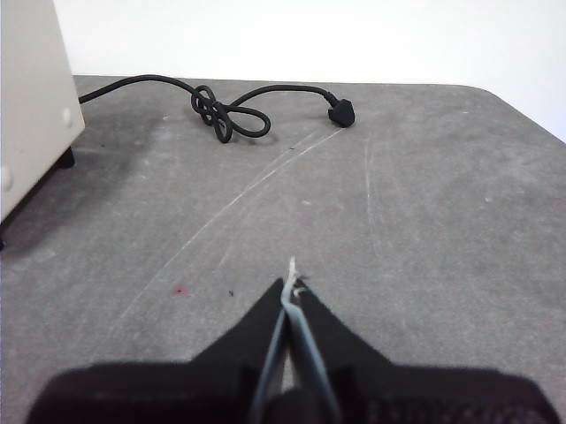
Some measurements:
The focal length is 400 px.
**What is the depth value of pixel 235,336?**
I'd say 89mm.

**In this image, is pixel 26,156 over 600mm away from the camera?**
No

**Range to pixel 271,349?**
About 86mm from the camera.

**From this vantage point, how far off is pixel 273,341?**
Maybe 90mm.

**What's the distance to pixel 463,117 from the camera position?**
About 575mm from the camera.

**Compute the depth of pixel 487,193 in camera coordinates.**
Somewhere near 396mm.

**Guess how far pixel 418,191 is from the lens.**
The camera is 396mm from pixel 418,191.

